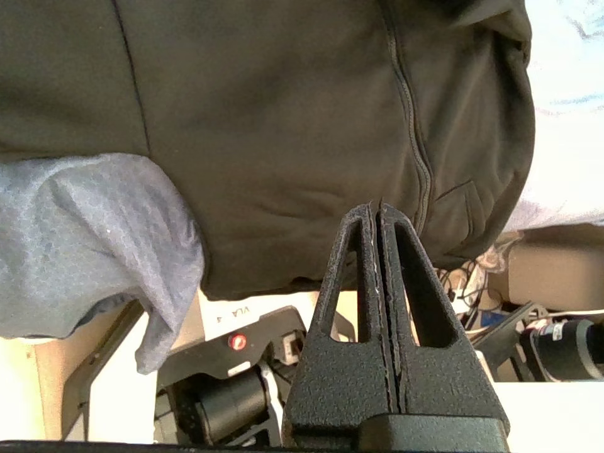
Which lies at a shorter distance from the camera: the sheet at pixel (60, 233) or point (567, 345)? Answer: The sheet at pixel (60, 233), by the look of it.
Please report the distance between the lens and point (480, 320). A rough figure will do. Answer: Looks like 134 cm.
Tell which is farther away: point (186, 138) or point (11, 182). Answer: Farther: point (186, 138)
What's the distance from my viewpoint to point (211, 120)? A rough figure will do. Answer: The depth is 27 cm.
